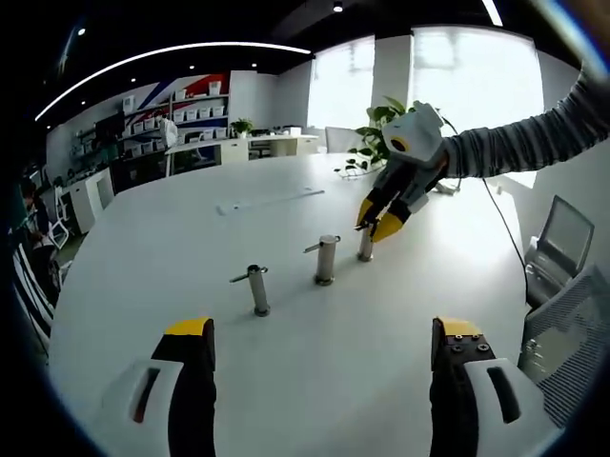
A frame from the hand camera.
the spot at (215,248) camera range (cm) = 31
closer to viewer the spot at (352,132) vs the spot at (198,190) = spot at (198,190)
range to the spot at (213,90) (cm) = 349
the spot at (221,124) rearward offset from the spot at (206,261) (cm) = 375
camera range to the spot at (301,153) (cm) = 310
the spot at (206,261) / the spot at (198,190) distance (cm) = 39
